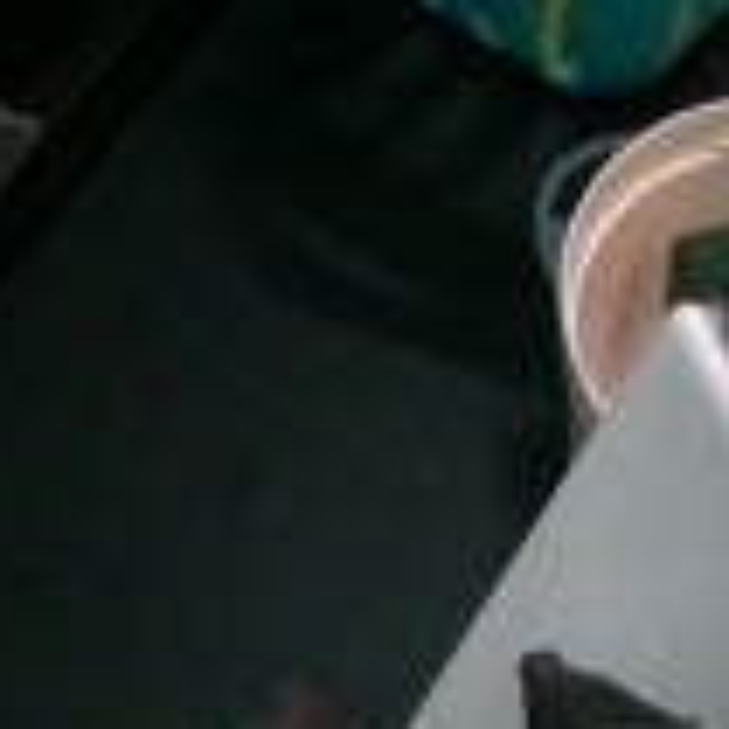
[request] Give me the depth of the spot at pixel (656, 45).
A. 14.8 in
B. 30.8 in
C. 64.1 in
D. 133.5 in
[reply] A
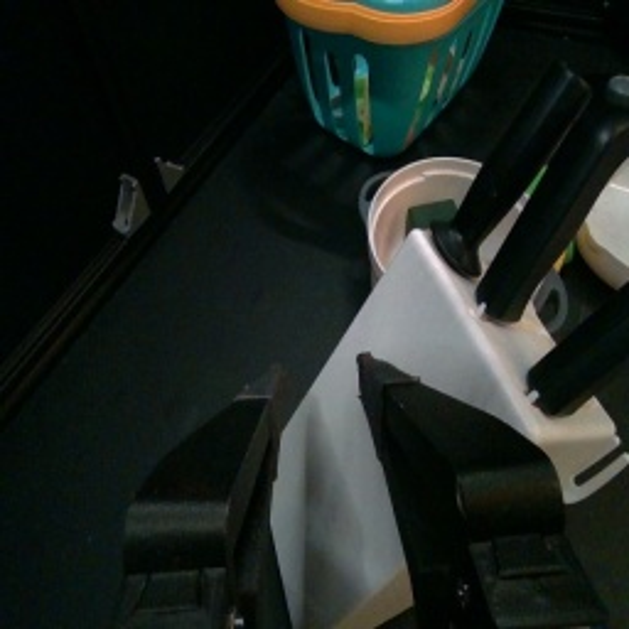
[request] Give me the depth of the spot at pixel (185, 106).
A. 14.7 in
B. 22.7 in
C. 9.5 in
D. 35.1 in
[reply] A
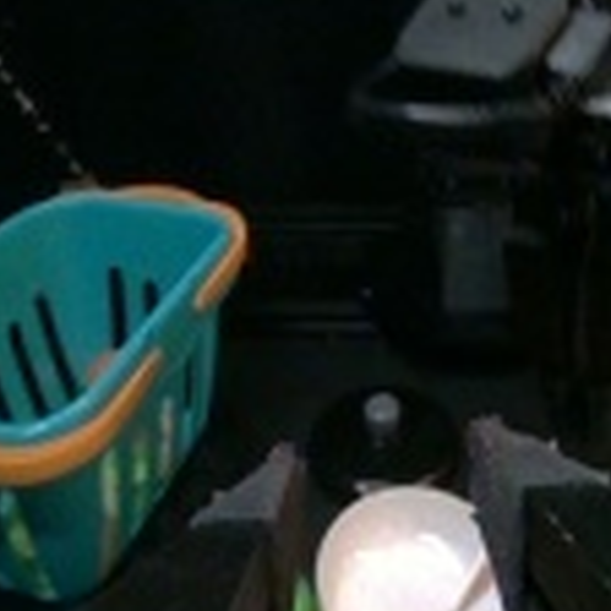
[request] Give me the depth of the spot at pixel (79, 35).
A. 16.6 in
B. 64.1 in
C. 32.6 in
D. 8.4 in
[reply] C
